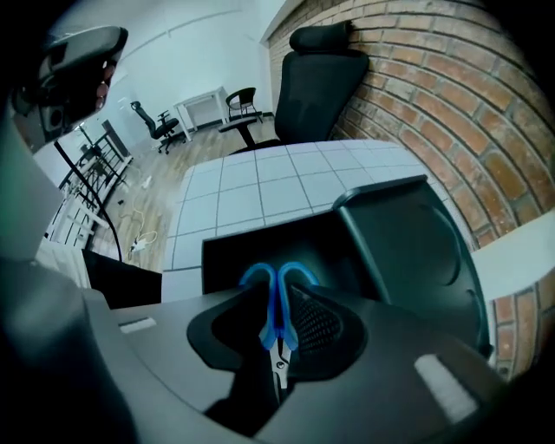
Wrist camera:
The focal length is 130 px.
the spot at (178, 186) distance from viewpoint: 51.8 inches
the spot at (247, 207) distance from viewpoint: 7.3 inches
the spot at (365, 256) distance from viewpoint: 3.3 inches
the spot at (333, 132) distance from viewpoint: 24.3 inches
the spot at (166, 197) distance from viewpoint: 49.0 inches
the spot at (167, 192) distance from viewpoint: 50.3 inches
